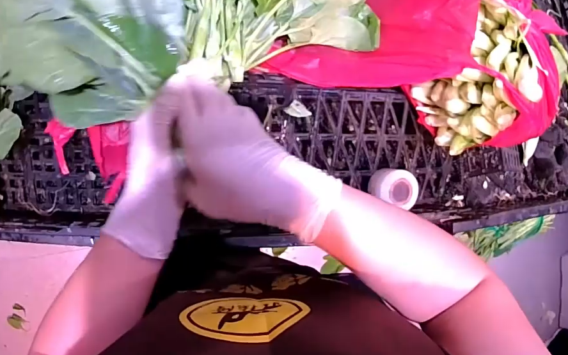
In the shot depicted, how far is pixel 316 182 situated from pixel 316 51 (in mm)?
320

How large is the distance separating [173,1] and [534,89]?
1.411ft

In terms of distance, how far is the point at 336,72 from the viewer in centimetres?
51.9

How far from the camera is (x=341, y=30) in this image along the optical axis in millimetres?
527

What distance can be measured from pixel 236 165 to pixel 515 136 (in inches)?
17.32

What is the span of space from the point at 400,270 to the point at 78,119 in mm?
289

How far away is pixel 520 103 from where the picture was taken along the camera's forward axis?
0.421 meters

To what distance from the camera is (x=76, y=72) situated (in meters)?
0.268

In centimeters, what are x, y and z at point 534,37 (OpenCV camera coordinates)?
(34.7, -17.8, 43.2)

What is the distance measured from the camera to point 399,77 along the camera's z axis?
1.588 ft

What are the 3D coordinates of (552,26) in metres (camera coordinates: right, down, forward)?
(0.393, -0.202, 0.437)

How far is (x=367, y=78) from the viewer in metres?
0.500

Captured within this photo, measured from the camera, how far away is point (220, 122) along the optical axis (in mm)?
309

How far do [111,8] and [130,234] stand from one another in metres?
0.195

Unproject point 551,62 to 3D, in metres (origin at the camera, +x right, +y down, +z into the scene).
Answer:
(0.388, -0.150, 0.451)

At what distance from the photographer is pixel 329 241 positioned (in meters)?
0.281

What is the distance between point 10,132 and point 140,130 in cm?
19.4

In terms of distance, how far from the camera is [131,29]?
29.7 cm
